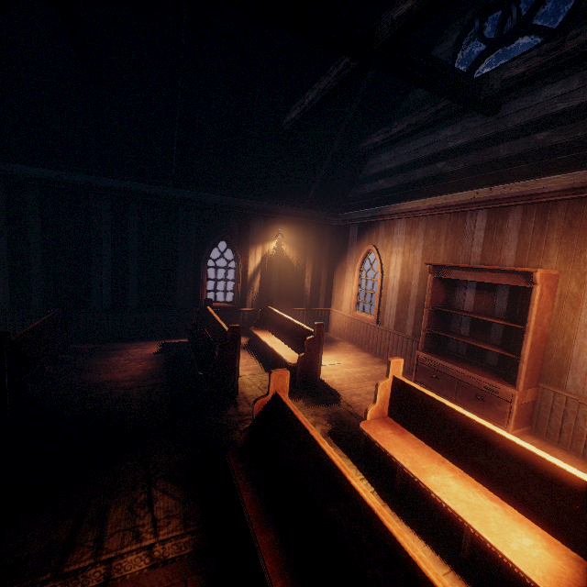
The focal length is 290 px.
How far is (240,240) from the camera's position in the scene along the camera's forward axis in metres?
8.80

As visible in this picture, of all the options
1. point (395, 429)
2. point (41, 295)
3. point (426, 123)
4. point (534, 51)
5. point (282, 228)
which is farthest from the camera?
point (282, 228)

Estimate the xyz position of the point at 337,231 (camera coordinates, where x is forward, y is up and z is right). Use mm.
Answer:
(10148, 2141, 1538)

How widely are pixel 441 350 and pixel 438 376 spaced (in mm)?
787

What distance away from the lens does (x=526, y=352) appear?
4465 millimetres

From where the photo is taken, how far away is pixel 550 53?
14.0 ft

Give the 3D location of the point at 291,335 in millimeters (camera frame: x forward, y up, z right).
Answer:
(6941, -987, -54)

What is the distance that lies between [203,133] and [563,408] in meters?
8.80

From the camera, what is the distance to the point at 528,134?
5000 millimetres

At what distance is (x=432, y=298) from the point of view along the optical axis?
20.1 ft

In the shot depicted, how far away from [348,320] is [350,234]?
2.78 m

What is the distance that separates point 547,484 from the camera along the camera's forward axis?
239 centimetres

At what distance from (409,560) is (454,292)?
558 centimetres

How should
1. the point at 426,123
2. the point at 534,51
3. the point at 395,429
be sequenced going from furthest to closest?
1. the point at 426,123
2. the point at 534,51
3. the point at 395,429

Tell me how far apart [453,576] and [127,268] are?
8.30m

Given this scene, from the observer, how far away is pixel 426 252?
22.3 feet

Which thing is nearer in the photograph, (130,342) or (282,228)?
(130,342)

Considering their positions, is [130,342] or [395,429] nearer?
[395,429]

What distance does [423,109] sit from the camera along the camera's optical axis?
6305 mm

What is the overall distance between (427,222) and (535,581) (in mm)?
6160

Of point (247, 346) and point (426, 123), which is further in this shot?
point (247, 346)

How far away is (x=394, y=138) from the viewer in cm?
705

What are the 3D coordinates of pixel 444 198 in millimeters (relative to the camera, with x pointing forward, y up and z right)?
(6301, 2038, 3239)
